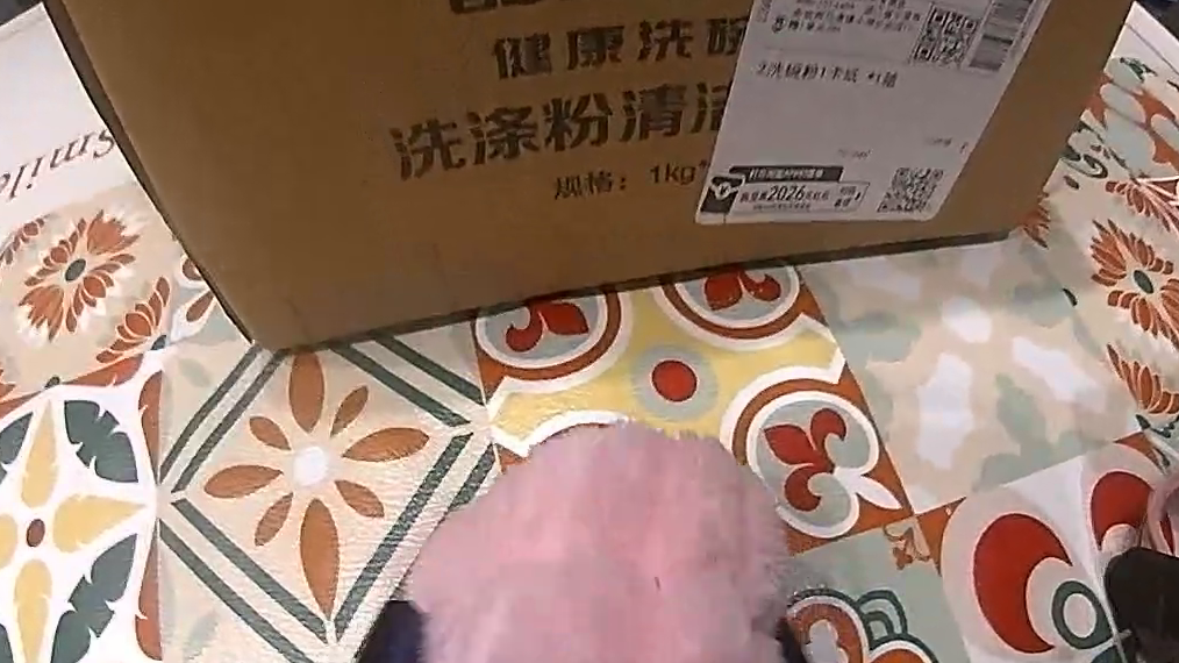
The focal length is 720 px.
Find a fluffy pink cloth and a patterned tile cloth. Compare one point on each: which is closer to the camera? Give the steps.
Fluffy pink cloth: pixel (599, 604), depth ≈ 9.6 cm
Patterned tile cloth: pixel (30, 526), depth ≈ 15.5 cm
Comparison: 9.6 < 15.5
Answer: fluffy pink cloth
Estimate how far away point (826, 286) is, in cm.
18.4
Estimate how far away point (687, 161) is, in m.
0.143
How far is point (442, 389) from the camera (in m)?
0.172
